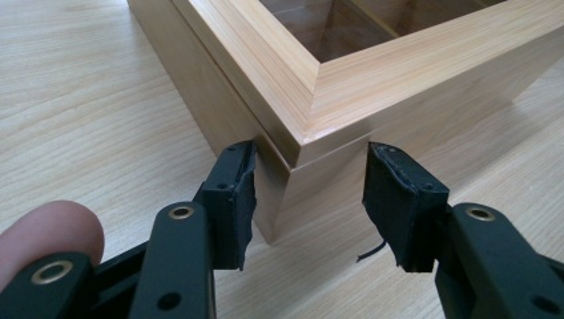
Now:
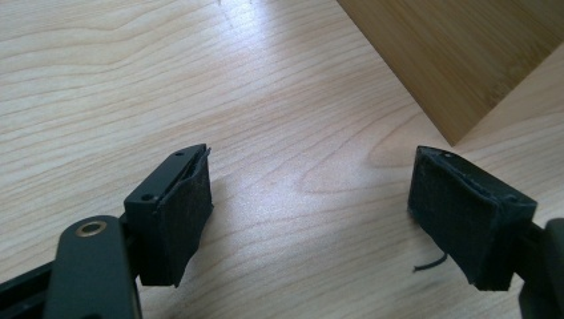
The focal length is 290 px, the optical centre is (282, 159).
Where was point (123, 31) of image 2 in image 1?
out of view
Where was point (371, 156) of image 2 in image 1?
hidden
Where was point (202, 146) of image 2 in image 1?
on the gripper
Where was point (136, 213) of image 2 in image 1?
on the gripper
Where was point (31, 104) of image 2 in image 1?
out of view
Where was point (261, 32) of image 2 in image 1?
[112, 137]
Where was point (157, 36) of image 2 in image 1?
[7, 146]
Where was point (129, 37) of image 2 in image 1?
out of view
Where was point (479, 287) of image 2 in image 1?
on the gripper
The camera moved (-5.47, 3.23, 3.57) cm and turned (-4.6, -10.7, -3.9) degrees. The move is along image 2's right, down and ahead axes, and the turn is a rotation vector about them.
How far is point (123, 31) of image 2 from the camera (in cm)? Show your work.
In image 1: out of view, so can't triangulate
Depth ≈ 14.7 cm
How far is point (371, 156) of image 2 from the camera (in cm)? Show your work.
In image 1: hidden, so can't triangulate
Depth ≈ 11.5 cm
